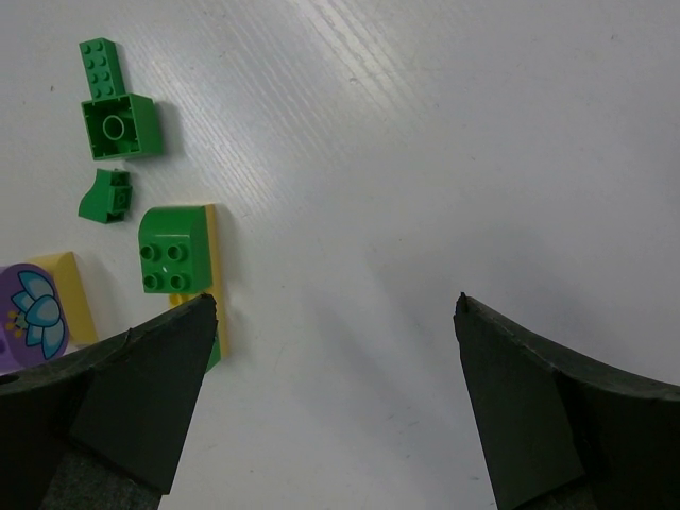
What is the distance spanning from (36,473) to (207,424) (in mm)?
231

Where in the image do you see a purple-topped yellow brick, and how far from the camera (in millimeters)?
(32,308), 239 millimeters

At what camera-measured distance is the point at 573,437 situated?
0.227 ft

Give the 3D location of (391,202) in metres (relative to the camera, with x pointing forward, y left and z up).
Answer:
(0.230, -0.024, 0.028)

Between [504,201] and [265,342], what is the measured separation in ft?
0.54

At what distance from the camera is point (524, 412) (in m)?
0.09

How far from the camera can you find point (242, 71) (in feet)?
0.75

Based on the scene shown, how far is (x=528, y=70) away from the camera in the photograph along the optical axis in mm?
205

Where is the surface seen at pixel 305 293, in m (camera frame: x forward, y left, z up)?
(0.249, 0.026, -0.024)

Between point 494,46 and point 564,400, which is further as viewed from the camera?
point 494,46

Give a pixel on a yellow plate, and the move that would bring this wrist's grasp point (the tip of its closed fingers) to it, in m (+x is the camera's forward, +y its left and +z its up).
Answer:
(218,260), offset (0.105, 0.074, 0.014)

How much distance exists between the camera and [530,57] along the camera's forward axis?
8.04 inches

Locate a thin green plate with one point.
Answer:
[102,70]

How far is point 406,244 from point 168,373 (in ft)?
0.49

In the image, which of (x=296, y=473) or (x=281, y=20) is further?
(x=296, y=473)

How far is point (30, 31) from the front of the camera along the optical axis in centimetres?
24.6

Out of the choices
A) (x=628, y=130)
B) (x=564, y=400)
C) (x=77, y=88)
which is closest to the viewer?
(x=564, y=400)

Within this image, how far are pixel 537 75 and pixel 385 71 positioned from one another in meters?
0.08

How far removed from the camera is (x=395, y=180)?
0.745ft

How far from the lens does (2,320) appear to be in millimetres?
223
